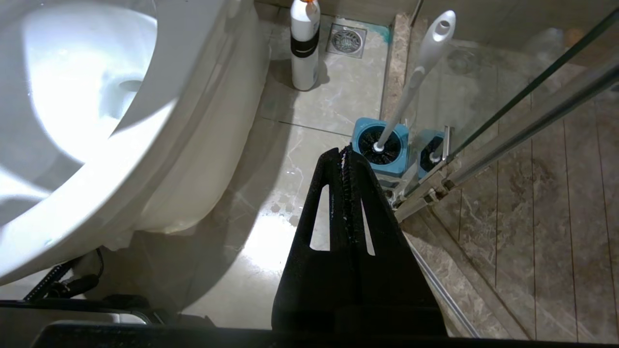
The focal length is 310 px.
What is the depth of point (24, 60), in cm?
45.9
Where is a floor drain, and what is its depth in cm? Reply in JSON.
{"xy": [348, 40], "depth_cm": 86.2}
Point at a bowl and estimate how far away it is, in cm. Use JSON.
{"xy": [159, 159], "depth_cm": 34.8}
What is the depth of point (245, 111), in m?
0.704
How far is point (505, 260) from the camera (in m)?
0.650
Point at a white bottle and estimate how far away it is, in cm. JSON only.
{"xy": [304, 46], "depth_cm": 65.1}
